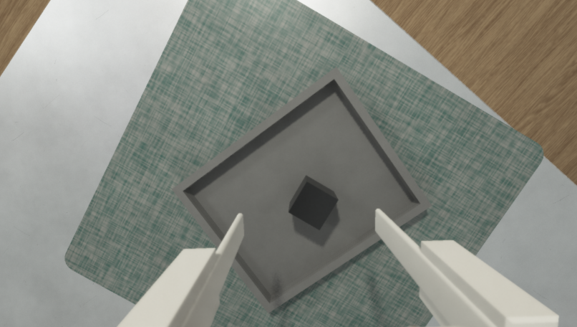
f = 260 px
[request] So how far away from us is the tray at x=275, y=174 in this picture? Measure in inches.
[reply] 10.7 in
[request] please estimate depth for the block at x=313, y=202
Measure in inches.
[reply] 9.4 in
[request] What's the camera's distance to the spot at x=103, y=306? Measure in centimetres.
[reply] 30.4 cm
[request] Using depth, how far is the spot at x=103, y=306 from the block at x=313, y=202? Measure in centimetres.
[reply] 27.3 cm
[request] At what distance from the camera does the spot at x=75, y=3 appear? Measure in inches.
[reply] 10.3 in
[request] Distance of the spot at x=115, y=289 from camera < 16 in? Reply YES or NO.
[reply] YES
